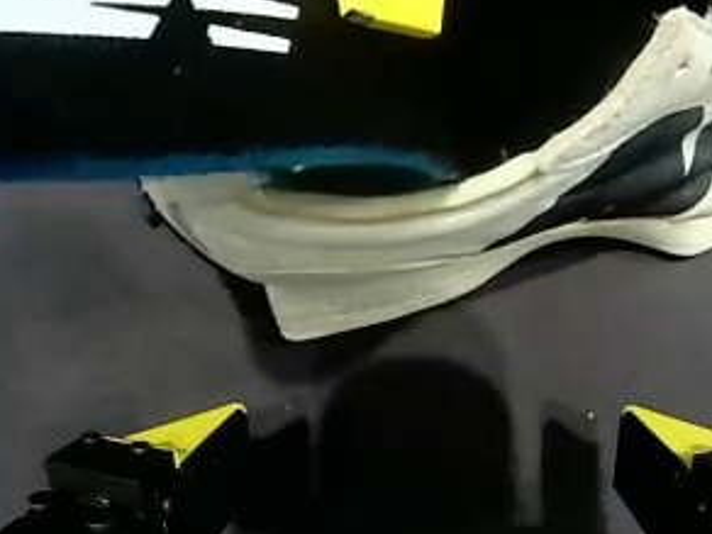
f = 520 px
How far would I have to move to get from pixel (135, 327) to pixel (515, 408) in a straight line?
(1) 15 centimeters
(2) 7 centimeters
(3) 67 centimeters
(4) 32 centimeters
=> (1) 15 centimeters
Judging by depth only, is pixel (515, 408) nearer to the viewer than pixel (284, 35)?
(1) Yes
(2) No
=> (2) No
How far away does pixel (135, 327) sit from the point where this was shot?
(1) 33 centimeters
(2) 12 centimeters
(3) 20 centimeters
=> (3) 20 centimeters
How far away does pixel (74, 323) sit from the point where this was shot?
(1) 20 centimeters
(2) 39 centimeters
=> (1) 20 centimeters
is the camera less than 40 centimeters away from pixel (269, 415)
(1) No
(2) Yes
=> (2) Yes
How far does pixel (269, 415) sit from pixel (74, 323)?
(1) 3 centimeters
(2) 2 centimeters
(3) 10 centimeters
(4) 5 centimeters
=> (3) 10 centimeters
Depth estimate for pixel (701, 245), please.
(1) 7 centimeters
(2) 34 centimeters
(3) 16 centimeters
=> (3) 16 centimeters
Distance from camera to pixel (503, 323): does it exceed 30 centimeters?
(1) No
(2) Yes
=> (1) No
